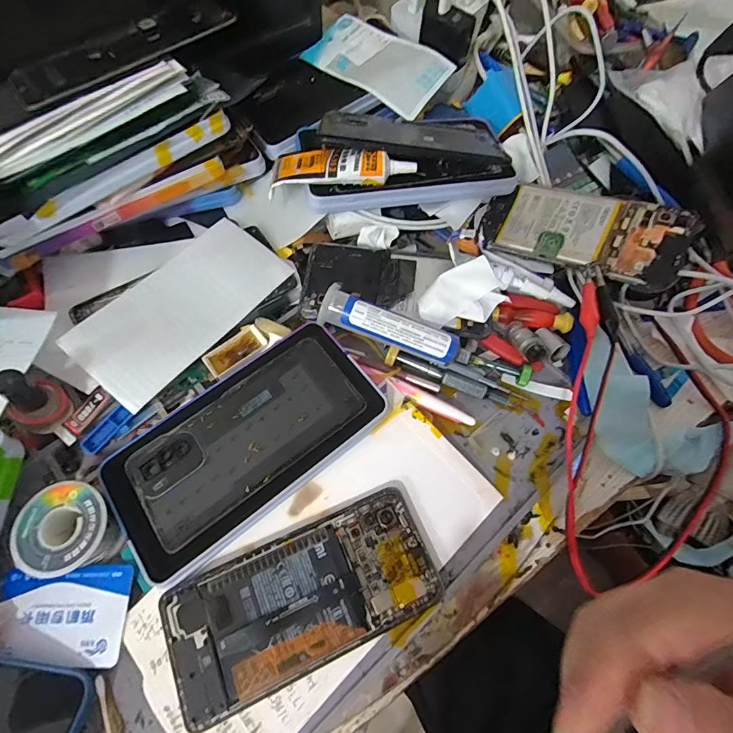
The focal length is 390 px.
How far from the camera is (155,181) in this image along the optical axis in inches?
12.21

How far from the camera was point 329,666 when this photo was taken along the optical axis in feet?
0.77

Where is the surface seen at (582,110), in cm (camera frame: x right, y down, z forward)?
(21.9, -26.0, 40.0)

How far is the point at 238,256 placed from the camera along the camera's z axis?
332mm

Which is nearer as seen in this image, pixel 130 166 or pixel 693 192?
pixel 130 166

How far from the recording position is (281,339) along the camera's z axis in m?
0.31

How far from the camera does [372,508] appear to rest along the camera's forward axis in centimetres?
26.7

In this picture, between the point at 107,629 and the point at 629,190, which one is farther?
the point at 629,190

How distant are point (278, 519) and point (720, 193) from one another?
472mm

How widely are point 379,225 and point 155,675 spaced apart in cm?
35.1

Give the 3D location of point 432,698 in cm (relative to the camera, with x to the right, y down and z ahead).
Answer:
(7.2, 36.3, 43.2)

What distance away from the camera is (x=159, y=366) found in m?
0.29

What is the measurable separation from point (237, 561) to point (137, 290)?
21.7 cm

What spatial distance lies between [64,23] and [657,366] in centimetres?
54.7

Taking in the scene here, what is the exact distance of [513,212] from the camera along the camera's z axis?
35.6 cm

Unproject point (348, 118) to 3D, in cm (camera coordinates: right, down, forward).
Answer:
(-1.7, -23.3, 37.2)

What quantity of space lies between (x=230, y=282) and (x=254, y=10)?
0.922ft

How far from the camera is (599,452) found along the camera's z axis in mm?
297

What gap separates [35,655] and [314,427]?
0.693 feet

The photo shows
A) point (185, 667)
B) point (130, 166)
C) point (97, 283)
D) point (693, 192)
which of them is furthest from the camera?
point (693, 192)

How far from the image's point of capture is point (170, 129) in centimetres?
29.3

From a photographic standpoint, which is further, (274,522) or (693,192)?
(693,192)

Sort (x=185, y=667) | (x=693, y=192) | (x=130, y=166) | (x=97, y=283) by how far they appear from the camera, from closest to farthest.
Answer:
1. (x=185, y=667)
2. (x=130, y=166)
3. (x=97, y=283)
4. (x=693, y=192)
